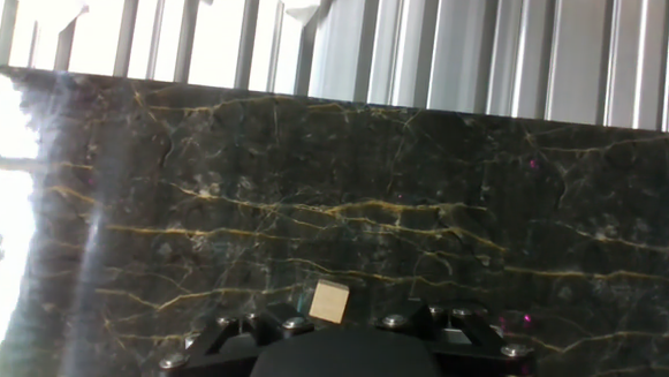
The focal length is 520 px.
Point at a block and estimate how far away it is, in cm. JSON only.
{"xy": [327, 301], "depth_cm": 31.8}
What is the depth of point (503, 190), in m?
0.34
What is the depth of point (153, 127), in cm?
34.1
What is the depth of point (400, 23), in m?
0.35
